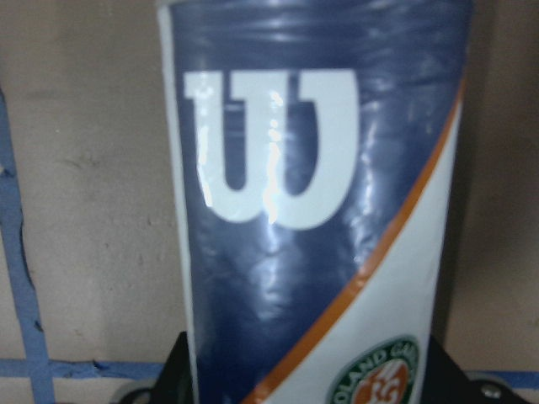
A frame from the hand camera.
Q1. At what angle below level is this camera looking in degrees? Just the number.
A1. 73

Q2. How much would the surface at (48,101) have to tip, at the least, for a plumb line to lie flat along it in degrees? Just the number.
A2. 90

